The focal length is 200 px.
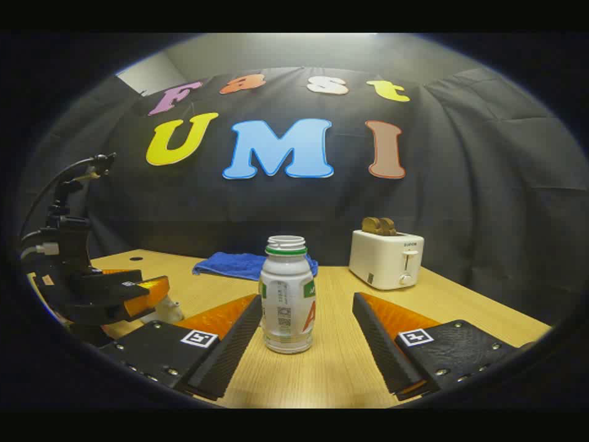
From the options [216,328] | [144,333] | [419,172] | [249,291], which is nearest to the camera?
[144,333]

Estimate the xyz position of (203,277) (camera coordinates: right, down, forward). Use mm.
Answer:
(-228, 152, 447)

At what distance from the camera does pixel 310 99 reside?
613mm

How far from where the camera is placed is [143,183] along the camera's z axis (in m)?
0.62

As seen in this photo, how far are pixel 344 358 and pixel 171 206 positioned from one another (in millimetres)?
731

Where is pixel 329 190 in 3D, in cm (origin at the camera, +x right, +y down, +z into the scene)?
(10.5, -10.7, 60.5)

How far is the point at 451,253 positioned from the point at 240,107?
1.00 metres

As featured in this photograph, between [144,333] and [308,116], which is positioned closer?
[144,333]

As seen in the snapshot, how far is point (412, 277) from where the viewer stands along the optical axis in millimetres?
380

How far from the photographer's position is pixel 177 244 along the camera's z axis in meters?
0.64

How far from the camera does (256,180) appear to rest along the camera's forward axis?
2.030ft

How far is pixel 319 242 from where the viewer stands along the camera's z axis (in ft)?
2.00

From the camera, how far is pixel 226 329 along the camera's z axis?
84mm

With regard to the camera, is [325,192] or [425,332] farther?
[325,192]

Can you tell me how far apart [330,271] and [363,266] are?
0.446 ft

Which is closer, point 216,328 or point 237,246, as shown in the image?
point 216,328

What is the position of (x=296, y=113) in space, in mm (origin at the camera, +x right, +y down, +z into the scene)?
(2, -431, 618)

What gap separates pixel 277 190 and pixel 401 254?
1.340 feet

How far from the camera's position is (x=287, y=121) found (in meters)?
0.62

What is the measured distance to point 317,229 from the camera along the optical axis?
0.61m

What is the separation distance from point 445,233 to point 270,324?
703 mm

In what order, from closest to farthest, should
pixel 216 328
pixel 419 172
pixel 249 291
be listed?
1. pixel 216 328
2. pixel 249 291
3. pixel 419 172

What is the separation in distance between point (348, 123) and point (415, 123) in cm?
27.7
